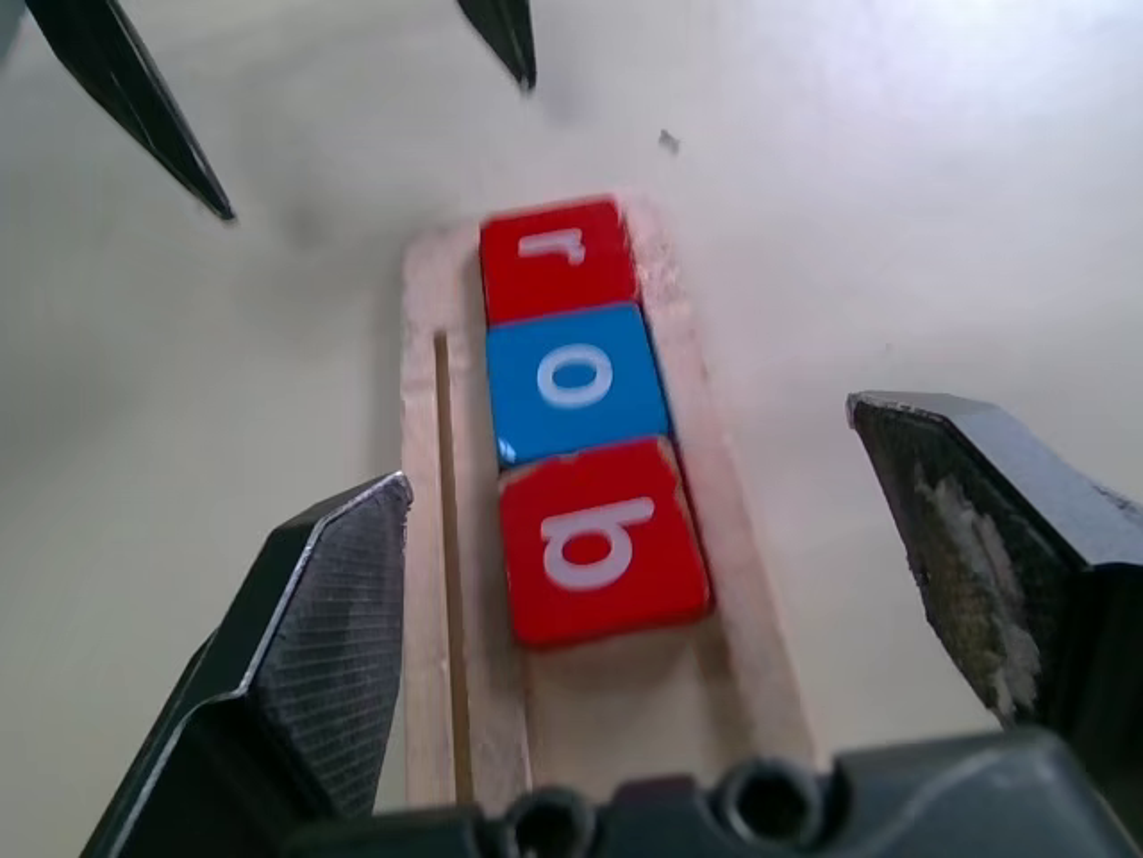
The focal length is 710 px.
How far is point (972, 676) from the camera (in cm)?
7.6
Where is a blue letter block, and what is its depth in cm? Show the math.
Location: (574, 376)
Endpoints: (491, 398), (654, 365)
Size in pixels = sqrt((654 - 491)^2 + (398 - 365)^2) = 166 px
True size: about 3.1 cm
Distance = focal length * true size / size in pixels = 710 * 3.1 / 166 = 13.3 cm
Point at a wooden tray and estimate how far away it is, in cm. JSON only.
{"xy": [506, 719], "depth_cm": 10.8}
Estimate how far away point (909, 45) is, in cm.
18.1
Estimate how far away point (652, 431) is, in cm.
12.7
